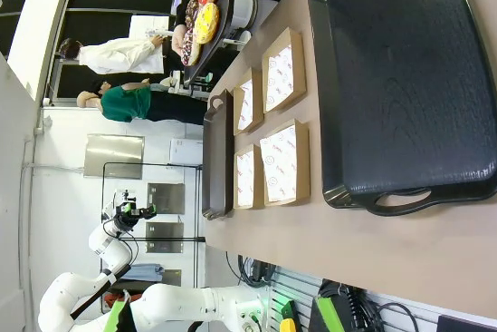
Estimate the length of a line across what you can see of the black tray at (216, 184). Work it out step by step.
True size ≈ 40.8 cm
Opposite edges: (217, 217), (219, 94)
Apparent size = sqrt((219 - 217)^2 + (217 - 94)^2) = 123 px
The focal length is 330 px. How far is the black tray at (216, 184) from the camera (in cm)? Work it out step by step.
Distance = focal length * true size / apparent size = 330 * 40.8 / 123 = 109.5 cm
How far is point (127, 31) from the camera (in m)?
3.864
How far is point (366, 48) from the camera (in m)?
0.383
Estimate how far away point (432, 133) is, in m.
0.290
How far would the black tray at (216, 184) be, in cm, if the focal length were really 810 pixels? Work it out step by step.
Distance = focal length * true size / apparent size = 810 * 40.8 / 123 = 268.7 cm
